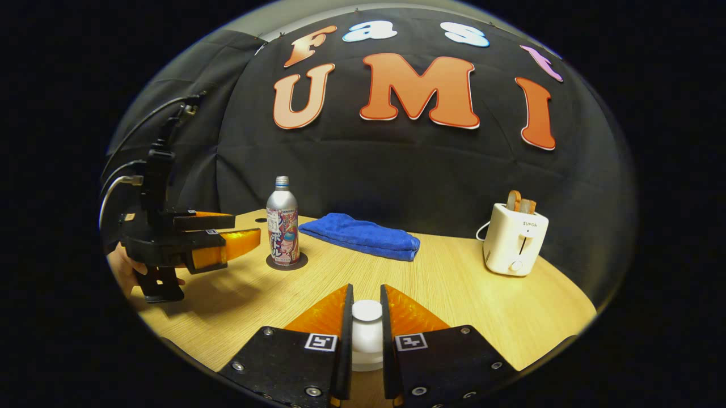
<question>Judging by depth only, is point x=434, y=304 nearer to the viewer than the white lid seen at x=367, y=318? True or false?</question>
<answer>false</answer>
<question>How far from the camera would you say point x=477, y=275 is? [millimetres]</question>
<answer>337 millimetres</answer>
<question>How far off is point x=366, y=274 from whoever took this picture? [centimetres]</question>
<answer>35.4 centimetres</answer>
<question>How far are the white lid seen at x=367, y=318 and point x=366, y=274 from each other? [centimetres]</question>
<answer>26.5 centimetres</answer>
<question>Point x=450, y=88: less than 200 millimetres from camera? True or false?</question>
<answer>false</answer>
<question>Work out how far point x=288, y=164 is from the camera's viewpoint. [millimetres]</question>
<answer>653 millimetres</answer>
